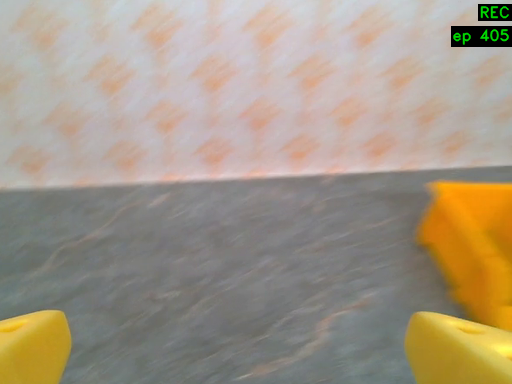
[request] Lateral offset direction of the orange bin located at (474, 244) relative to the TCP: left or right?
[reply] right
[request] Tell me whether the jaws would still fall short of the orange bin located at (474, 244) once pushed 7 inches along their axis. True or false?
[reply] True
